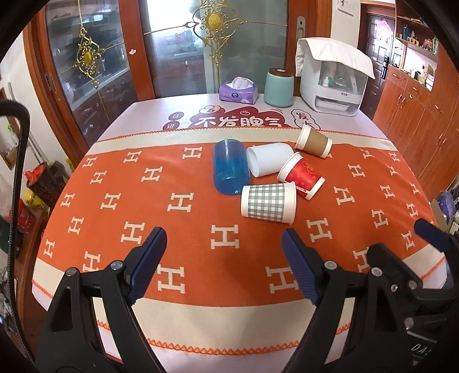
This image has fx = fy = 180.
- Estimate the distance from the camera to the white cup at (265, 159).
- 0.344 m
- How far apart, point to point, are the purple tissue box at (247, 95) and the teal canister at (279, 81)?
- 0.134 m
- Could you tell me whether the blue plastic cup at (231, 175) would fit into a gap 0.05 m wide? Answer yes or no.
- No
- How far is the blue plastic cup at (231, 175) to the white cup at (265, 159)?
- 0.080 m
